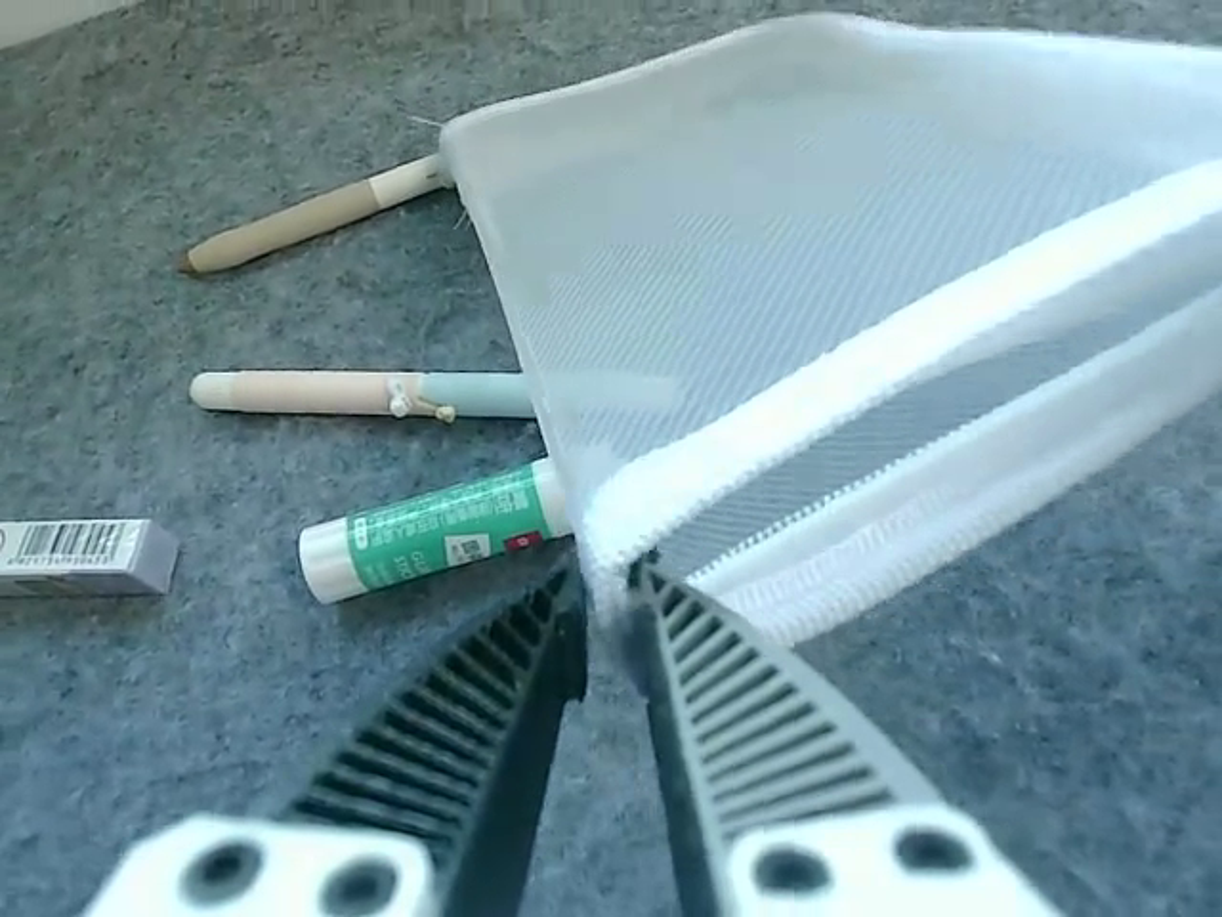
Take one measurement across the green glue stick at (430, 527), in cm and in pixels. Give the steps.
Actual size ~ 1.8 cm
Opposite edges: (422, 496), (442, 567)
Size in pixels = sqrt((442 - 422)**2 + (567 - 496)**2) = 74 px
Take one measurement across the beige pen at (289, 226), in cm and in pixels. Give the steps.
Actual size ~ 8.6 cm
Opposite edges: (186, 265), (445, 168)
Size in pixels = sqrt((445 - 186)**2 + (265 - 168)**2) = 277 px
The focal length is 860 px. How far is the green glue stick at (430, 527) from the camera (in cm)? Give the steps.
Depth = focal length * actual size / size in pixels = 860 * 1.8 / 74 = 20.9 cm
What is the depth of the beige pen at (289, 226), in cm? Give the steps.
Depth = focal length * actual size / size in pixels = 860 * 8.6 / 277 = 26.7 cm
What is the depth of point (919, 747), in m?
0.185
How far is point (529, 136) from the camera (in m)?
0.263
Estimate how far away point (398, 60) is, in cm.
32.1
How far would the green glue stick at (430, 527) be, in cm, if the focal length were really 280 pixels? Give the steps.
Depth = focal length * actual size / size in pixels = 280 * 1.8 / 74 = 6.8 cm
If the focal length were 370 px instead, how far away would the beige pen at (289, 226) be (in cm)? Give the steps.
Depth = focal length * actual size / size in pixels = 370 * 8.6 / 277 = 11.5 cm
